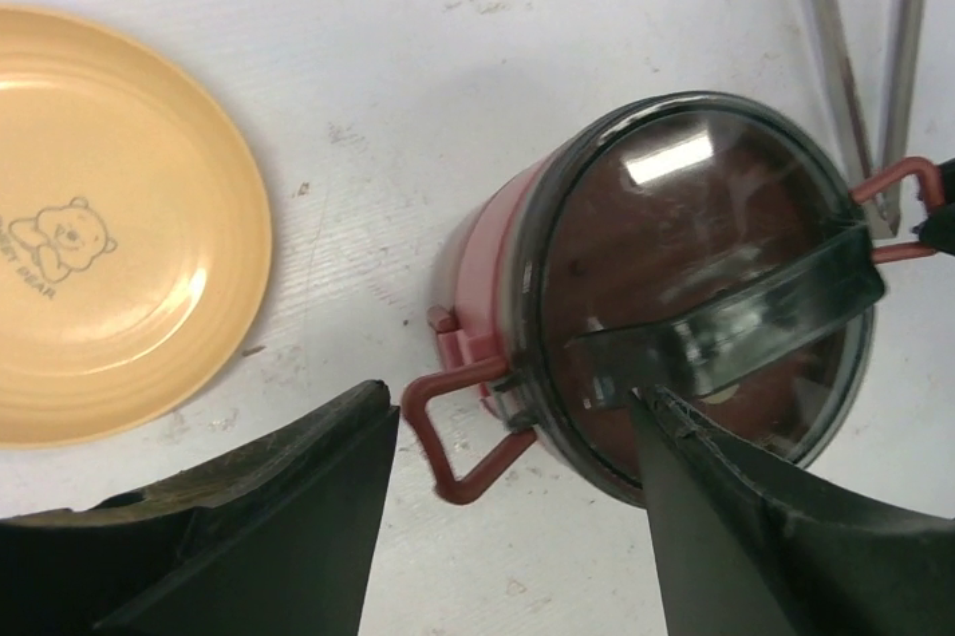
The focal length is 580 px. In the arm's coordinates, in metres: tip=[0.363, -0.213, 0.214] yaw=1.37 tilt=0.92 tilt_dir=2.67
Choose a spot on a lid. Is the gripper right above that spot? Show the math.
Lid: at (701, 200)
Spot straight below the gripper: (485, 382)
Offset right in the picture ≈ 0.071 m
Offset up in the picture ≈ 0.059 m
Picture right, in the arm's axes = (cos(yaw), sin(yaw)) = (cos(1.37), sin(1.37)) = (0.199, 0.980)
Picture up, in the arm's axes = (-sin(yaw), cos(yaw)) = (-0.980, 0.199)
Move = offset right * picture right + offset up * picture up = 0.071 * (0.199, 0.980) + 0.059 * (-0.980, 0.199) = (-0.044, 0.081) m
Goal = tip + move = (0.363, -0.213) + (-0.044, 0.081) = (0.319, -0.132) m
Length of the move = sqrt((-0.044)^2 + 0.081^2) = 0.092 m
Lined up (within 0.02 m)? 0.092 >= 0.02, so no
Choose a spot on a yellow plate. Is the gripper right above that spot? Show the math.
Yellow plate: at (121, 228)
Spot straight below the gripper: (485, 382)
Offset right in the picture ≈ -0.148 m
Offset up in the picture ≈ 0.064 m
Picture right, in the arm's axes = (cos(yaw), sin(yaw)) = (cos(1.37), sin(1.37)) = (0.199, 0.980)
Picture up, in the arm's axes = (-sin(yaw), cos(yaw)) = (-0.980, 0.199)
Move = offset right * picture right + offset up * picture up = -0.148 * (0.199, 0.980) + 0.064 * (-0.980, 0.199) = (-0.092, -0.132) m
Goal = tip + move = (0.363, -0.213) + (-0.092, -0.132) = (0.271, -0.345) m
Length of the move = sqrt((-0.092)^2 + (-0.132)^2) = 0.161 m
Lined up (within 0.02 m)? 0.161 >= 0.02, so no
